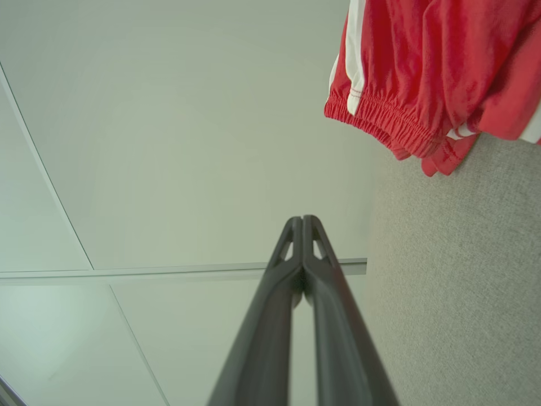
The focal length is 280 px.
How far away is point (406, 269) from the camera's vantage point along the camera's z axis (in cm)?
24.7

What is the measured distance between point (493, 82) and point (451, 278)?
0.132 metres

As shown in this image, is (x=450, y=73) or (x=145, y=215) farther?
(x=145, y=215)

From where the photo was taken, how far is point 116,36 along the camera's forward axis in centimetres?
47.4

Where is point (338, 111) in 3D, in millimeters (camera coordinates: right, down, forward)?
(46, -62, 184)

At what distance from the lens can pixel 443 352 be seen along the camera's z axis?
0.661ft

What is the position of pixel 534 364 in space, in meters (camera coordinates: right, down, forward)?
(0.138, 0.085, 0.129)

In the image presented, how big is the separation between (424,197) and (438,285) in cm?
6.8

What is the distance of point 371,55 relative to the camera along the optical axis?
0.493 ft

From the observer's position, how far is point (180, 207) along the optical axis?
22.26 inches

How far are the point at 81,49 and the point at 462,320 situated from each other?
0.646m

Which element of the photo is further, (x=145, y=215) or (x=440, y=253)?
(x=145, y=215)

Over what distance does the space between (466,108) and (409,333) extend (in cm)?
21.6

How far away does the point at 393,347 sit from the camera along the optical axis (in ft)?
0.947

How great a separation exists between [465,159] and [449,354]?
0.476ft

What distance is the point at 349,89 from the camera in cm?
17.1

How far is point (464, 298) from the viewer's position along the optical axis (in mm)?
173

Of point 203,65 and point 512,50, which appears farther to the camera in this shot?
point 203,65

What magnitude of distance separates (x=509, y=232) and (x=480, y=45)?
9.5 centimetres

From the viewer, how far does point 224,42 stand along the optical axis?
46.1 centimetres

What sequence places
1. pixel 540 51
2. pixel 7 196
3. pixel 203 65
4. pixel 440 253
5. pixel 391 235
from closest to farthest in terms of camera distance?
pixel 540 51 < pixel 440 253 < pixel 391 235 < pixel 203 65 < pixel 7 196

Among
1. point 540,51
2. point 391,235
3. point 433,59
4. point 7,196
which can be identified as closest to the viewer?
point 540,51

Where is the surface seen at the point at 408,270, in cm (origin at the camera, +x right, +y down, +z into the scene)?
(12.5, 6.1, 24.3)
